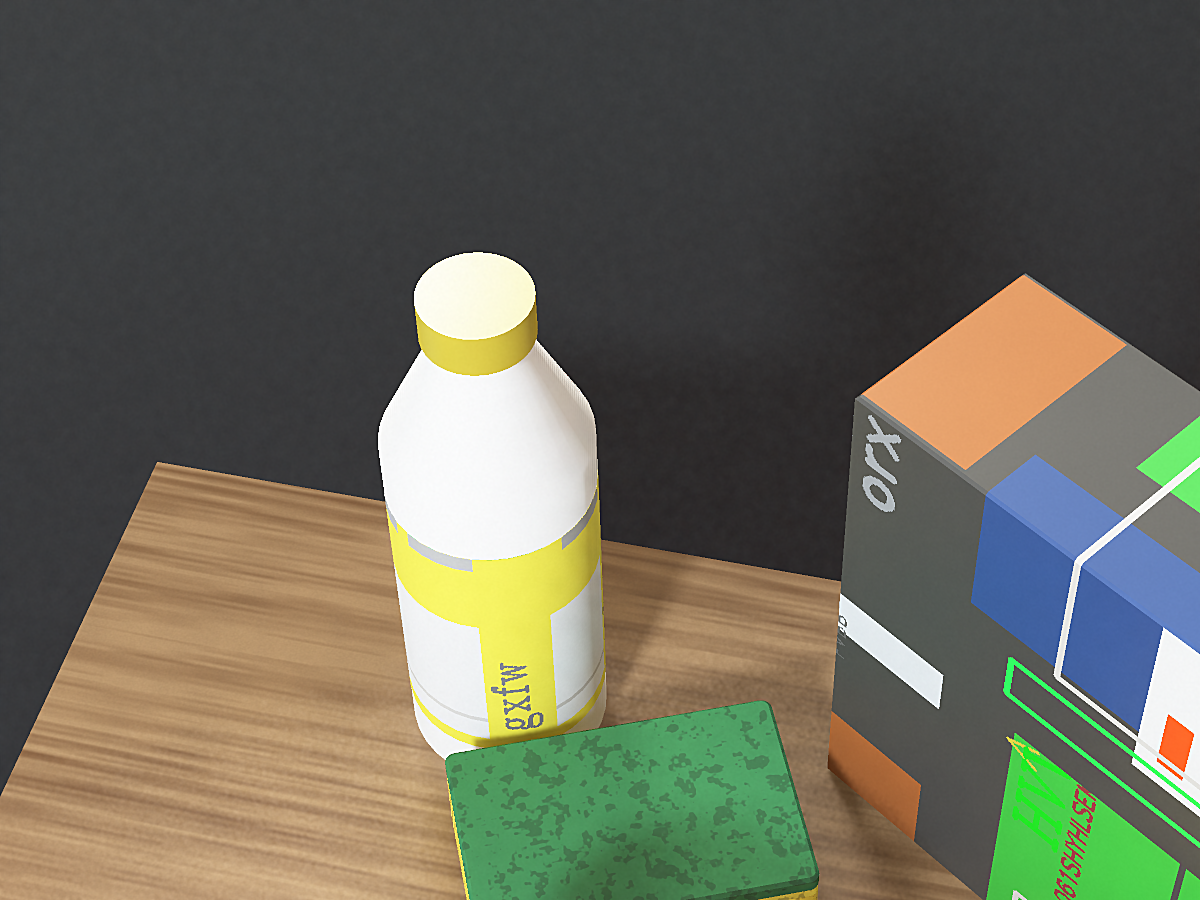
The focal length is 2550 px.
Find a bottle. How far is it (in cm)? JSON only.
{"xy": [493, 518], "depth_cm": 65.0}
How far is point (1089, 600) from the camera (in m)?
0.587
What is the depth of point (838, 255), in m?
1.088
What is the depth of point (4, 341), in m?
1.015
